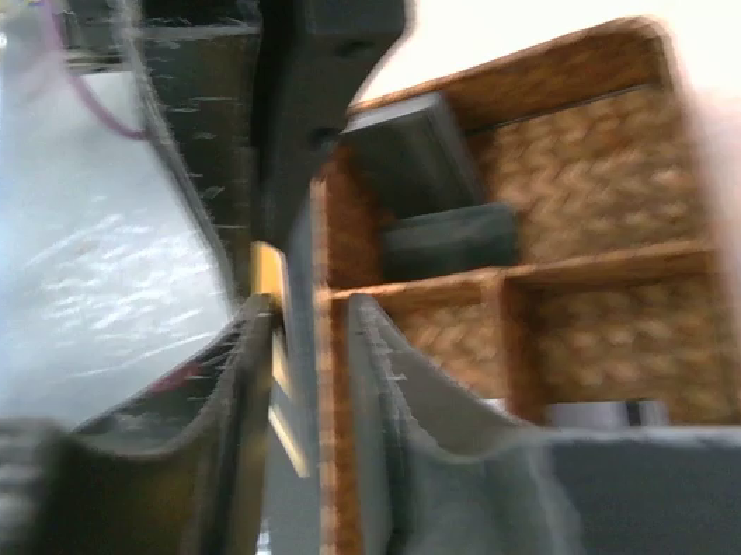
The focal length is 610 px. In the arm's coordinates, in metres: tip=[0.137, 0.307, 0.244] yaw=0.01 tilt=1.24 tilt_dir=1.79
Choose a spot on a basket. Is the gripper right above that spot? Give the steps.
Basket: at (597, 323)
Spot straight below the gripper: (498, 357)
Error right in the image: about 0.035 m
Error up in the image: about 0.022 m
Image right, in the arm's axes = (cos(yaw), sin(yaw)) = (cos(0.01), sin(0.01)) = (1.000, 0.010)
Image up, in the arm's axes = (-sin(yaw), cos(yaw)) = (-0.010, 1.000)
Move = error right * image right + error up * image up = 0.035 * (1.000, 0.010) + 0.022 * (-0.010, 1.000) = (0.035, 0.022) m
Goal = tip + move = (0.137, 0.307) + (0.035, 0.022) = (0.172, 0.329) m
Distance to move = sqrt(0.035^2 + 0.022^2) = 0.041 m
Lined up (within 0.02 m)? 0.041 >= 0.02, so no
